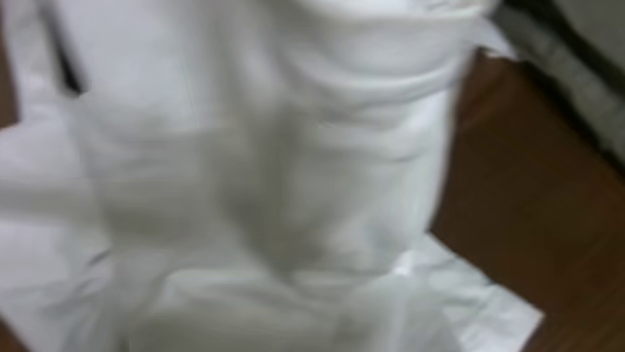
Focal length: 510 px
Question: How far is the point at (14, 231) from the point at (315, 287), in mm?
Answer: They're about 143 mm apart.

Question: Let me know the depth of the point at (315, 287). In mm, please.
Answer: Around 245 mm.

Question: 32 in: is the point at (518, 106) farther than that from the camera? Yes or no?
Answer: No.

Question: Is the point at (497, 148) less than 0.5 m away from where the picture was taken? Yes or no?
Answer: Yes.

